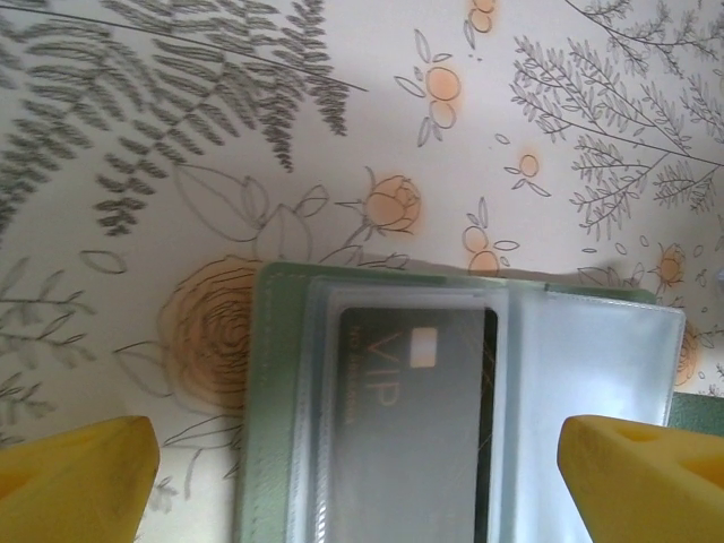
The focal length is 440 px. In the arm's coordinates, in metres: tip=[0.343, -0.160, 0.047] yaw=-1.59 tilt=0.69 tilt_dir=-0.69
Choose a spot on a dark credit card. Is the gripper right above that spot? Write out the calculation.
Dark credit card: pixel (413, 406)
Going straight down, the gripper lands at: (338, 413)
Offset right in the picture ≈ 0.022 m
Offset up in the picture ≈ -0.001 m
Picture right, in the arm's axes = (cos(yaw), sin(yaw)) = (cos(-1.59), sin(-1.59)) = (-0.019, -1.000)
Picture up, in the arm's axes = (-sin(yaw), cos(yaw)) = (1.000, -0.019)
Move = offset right × picture right + offset up × picture up = 0.022 × (-0.019, -1.000) + (-0.001) × (1.000, -0.019) = (-0.001, -0.022) m
New position = tip + move = (0.343, -0.160) + (-0.001, -0.022) = (0.342, -0.182) m
Distance to move = √((-0.001)² + (-0.022)²) = 0.022 m
Lined up (within 0.02 m)? 0.022 ≥ 0.02, so no
